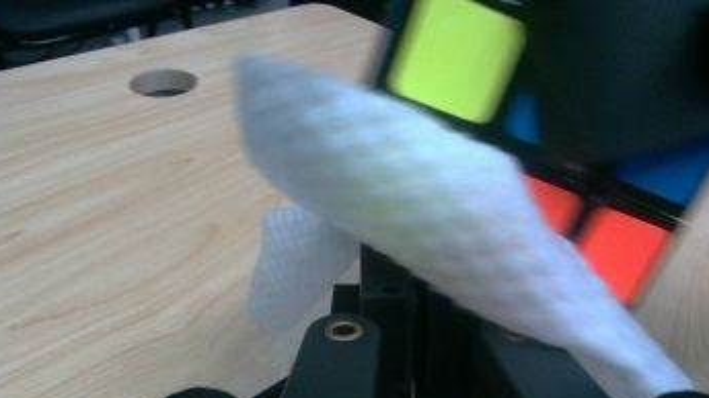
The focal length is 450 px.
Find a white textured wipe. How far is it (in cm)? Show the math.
Position in the image: (504, 257)
Edge pixels: (428, 282), (507, 155)
Size in the image = sqrt((507 - 428)^2 + (282 - 155)^2) = 150 px
Real size ≈ 2.3 cm
Depth = focal length * real size / size in the image = 450 * 2.3 / 150 = 6.9 cm
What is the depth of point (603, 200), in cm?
6.7
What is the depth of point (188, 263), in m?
0.217
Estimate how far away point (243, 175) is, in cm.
27.0
